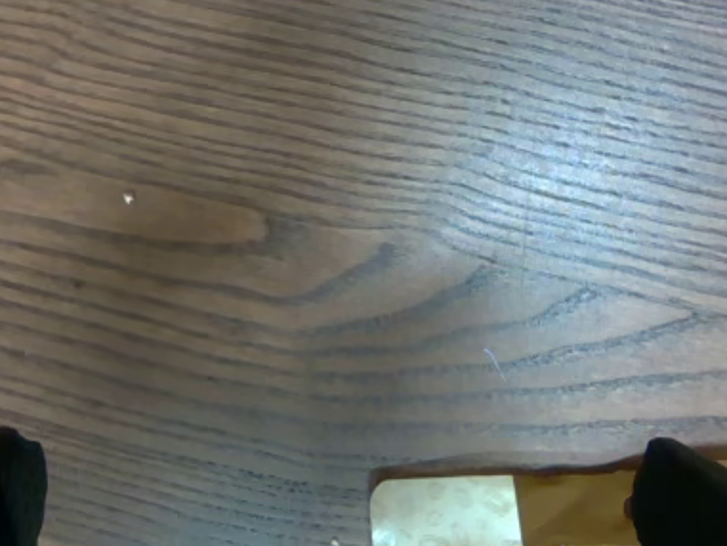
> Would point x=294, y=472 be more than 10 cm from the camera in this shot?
Yes
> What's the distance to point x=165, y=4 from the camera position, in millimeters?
Its depth is about 182 mm.
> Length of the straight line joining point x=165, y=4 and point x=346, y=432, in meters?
Approximately 0.144 m.
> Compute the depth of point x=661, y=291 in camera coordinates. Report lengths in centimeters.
Depth: 19.0 cm.
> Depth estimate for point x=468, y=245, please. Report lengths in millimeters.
Looks like 190 mm.
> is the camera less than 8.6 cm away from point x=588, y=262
No
